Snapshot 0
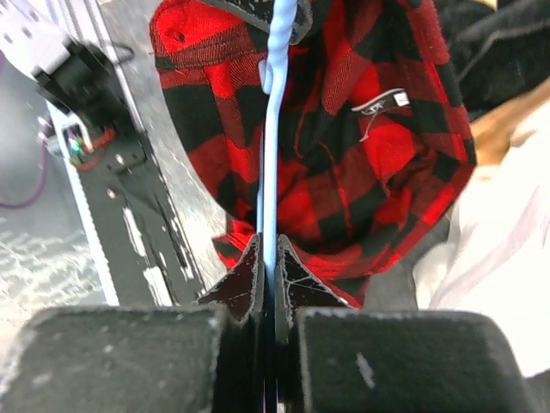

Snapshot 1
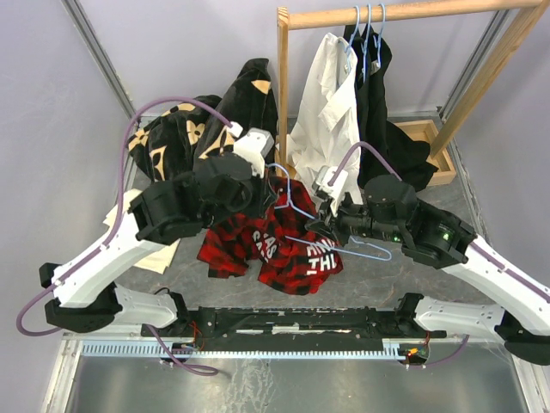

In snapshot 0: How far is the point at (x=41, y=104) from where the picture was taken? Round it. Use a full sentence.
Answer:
The point at (x=41, y=104) appears at a camera distance of 53cm.
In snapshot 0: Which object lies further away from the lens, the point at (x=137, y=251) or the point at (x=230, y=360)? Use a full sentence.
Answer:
Comparing the point at (x=230, y=360) and the point at (x=137, y=251), the more distant object is the point at (x=137, y=251).
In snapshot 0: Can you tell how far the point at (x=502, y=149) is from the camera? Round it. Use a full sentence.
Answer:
The point at (x=502, y=149) lies at roughly 47cm from the camera.
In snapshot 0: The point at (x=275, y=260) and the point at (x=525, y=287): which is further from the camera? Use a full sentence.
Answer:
Looking at the point at (x=275, y=260) and the point at (x=525, y=287), the one further back is the point at (x=525, y=287).
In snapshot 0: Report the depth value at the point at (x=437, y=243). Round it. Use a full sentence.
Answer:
The point at (x=437, y=243) appears at a camera distance of 46cm.
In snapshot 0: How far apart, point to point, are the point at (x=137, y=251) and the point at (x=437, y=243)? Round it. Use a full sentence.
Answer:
The straight-line distance between the point at (x=137, y=251) and the point at (x=437, y=243) is 41cm.
